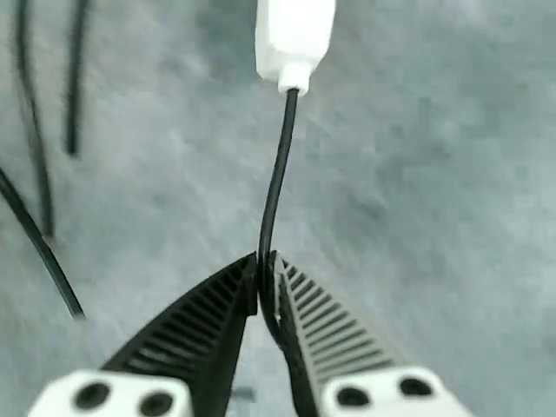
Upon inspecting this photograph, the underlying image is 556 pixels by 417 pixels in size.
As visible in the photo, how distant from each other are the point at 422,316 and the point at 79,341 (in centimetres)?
18.7

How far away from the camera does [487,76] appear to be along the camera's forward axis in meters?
0.154

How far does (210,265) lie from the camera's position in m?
0.196

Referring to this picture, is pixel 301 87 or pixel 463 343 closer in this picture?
pixel 301 87

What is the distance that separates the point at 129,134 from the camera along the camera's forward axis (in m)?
0.172

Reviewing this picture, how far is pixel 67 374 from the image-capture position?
23.1cm

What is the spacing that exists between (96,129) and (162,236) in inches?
2.24

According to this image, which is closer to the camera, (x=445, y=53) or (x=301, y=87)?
(x=301, y=87)

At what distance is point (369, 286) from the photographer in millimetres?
196

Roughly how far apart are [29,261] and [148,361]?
0.154m

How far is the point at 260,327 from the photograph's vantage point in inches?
8.25

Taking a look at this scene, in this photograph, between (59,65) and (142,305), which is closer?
(59,65)

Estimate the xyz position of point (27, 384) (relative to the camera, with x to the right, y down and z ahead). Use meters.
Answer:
(-0.151, 0.106, 0.237)

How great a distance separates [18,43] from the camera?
0.525ft

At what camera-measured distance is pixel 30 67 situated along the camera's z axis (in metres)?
0.163

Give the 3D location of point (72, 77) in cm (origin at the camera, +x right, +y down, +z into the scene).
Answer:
(-8.5, -5.5, 16.4)

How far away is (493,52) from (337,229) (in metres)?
0.094
